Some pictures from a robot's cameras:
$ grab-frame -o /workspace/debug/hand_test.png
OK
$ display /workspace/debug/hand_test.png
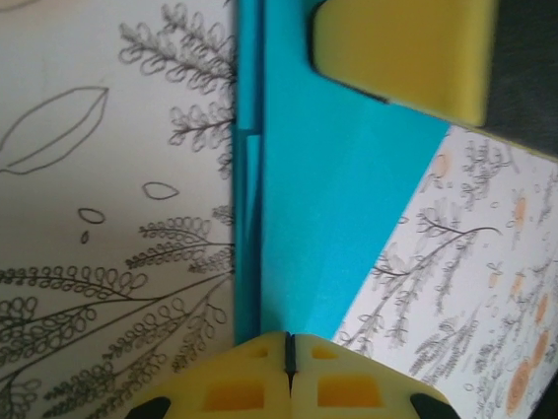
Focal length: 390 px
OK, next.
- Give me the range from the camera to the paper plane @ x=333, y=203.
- Approx. 107 mm
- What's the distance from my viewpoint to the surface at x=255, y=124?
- Approx. 86 mm
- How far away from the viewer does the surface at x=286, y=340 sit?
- Approx. 85 mm
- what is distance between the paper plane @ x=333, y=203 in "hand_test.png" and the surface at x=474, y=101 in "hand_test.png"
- Approx. 47 mm
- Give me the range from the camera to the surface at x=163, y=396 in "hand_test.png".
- Approx. 64 mm
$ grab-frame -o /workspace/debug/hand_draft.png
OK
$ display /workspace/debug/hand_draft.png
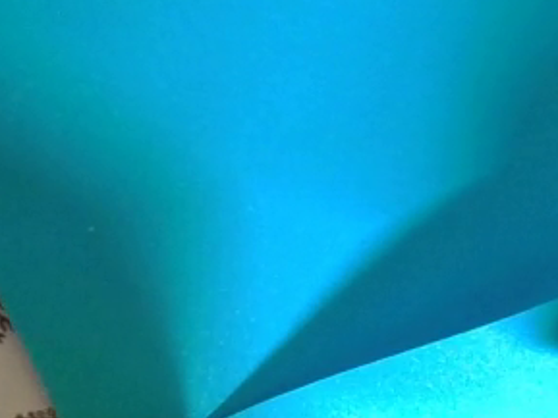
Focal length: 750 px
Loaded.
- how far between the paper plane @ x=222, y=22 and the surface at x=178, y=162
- Approx. 16 mm
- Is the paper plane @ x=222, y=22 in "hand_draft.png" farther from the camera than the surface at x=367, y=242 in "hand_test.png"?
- Nope
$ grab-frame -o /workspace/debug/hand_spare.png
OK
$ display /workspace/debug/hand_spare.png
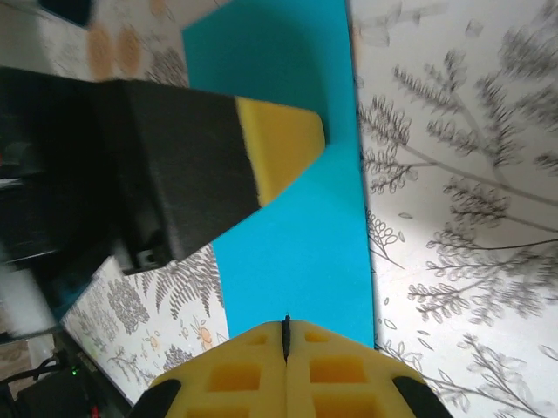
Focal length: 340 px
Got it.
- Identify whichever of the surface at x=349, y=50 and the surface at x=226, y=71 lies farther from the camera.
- The surface at x=226, y=71
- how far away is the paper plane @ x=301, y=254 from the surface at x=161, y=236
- Approx. 63 mm
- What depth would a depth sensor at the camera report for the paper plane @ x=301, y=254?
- Approx. 155 mm
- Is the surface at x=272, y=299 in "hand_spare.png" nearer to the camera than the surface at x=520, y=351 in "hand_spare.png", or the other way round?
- The surface at x=520, y=351 in "hand_spare.png"
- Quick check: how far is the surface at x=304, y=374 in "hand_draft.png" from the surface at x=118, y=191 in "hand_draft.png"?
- Approx. 37 mm
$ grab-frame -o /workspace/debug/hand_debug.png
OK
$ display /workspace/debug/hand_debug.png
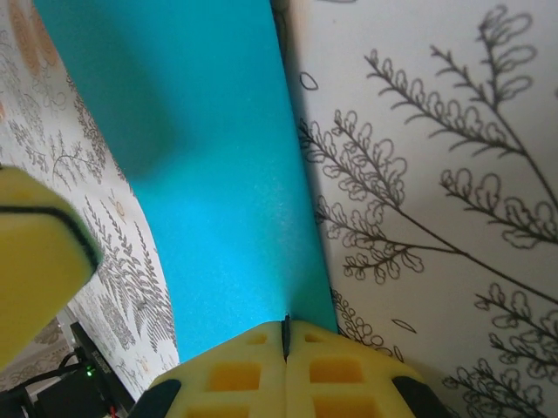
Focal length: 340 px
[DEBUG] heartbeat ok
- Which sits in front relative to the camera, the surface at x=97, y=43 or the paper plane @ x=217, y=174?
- The paper plane @ x=217, y=174
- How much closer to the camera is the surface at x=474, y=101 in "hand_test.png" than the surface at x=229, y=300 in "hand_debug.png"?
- 40 mm
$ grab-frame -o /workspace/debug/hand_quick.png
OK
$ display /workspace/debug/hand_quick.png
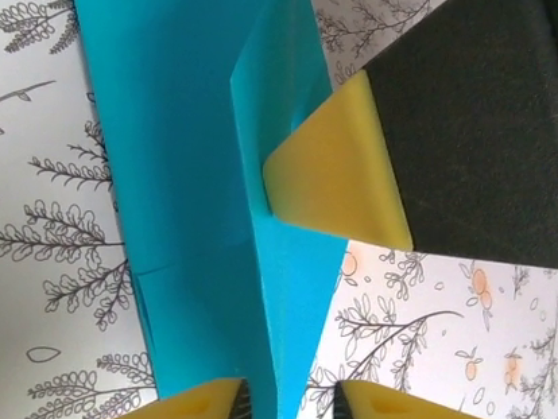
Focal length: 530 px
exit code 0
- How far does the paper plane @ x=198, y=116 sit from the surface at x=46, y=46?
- Approx. 43 mm
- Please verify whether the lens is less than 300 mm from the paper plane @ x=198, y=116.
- Yep
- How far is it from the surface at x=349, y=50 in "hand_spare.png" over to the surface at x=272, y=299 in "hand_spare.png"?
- Approx. 119 mm
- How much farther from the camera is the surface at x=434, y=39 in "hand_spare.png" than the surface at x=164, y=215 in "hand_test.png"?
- 27 mm
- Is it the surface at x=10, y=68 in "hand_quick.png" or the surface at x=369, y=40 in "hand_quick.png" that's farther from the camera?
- The surface at x=369, y=40 in "hand_quick.png"
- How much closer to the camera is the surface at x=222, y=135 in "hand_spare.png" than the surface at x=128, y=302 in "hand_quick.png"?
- 29 mm
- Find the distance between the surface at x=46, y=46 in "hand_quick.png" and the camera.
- Approx. 130 mm
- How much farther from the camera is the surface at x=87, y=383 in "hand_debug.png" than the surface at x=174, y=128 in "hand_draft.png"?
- 298 mm
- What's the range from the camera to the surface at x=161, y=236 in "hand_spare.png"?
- Approx. 118 mm
